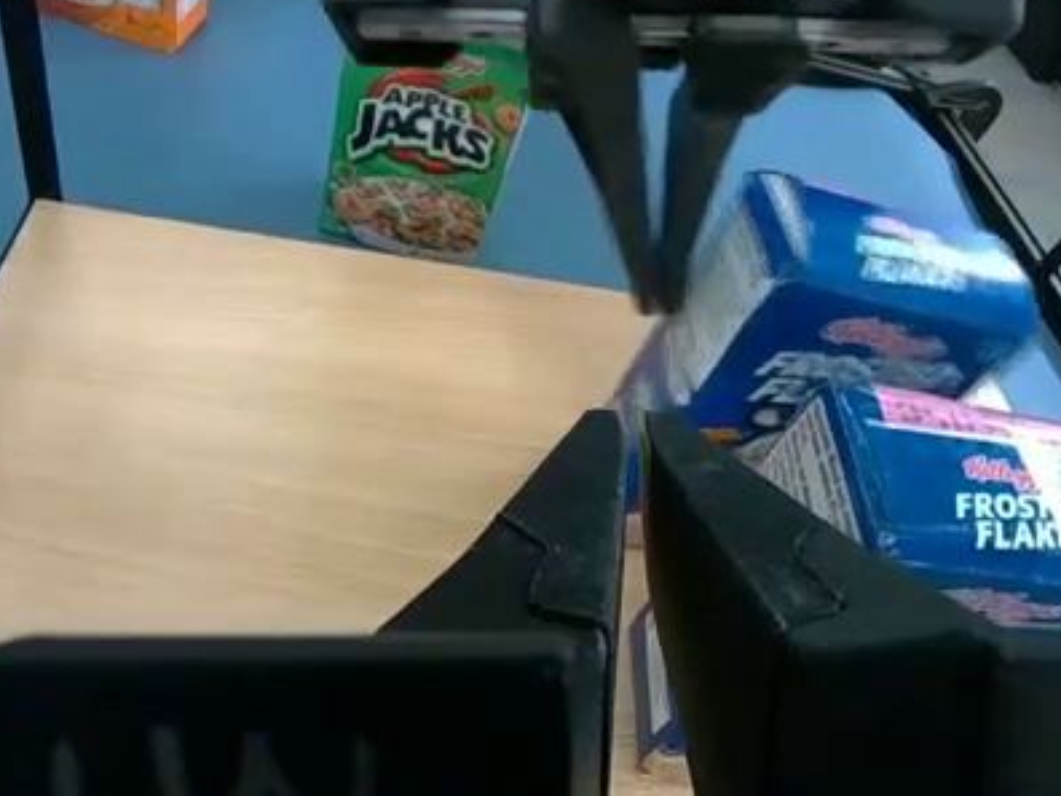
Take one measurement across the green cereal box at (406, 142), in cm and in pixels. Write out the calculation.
Actual size ~ 7.2 cm
Endpoints: (335, 132), (508, 157)
Apparent size = sqrt((508 - 335)**2 + (157 - 132)**2) = 175 px
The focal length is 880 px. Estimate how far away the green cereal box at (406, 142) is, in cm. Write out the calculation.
Distance = focal length * actual size / apparent size = 880 * 7.2 / 175 = 36.2 cm
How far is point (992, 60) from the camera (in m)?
3.263
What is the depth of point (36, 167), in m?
0.294
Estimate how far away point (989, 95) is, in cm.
67.3
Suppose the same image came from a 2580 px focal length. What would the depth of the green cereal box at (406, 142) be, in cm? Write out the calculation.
Distance = focal length * actual size / apparent size = 2580 * 7.2 / 175 = 106.1 cm
